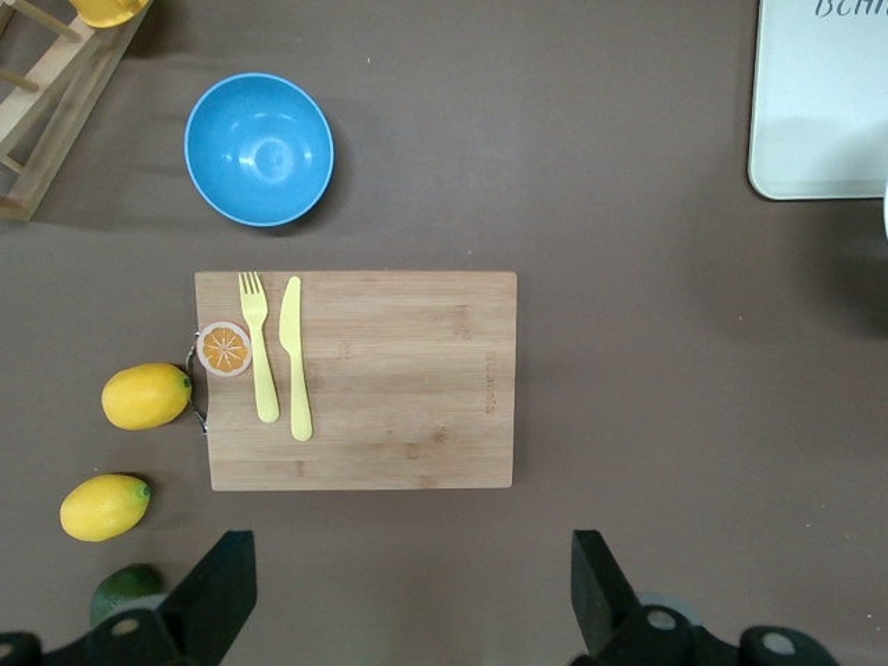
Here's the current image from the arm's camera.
Measured across, the orange seen at (224, 343) comes to 5.5 centimeters.
In camera coordinates, the orange seen at (224, 343) has a depth of 55.2 centimeters.
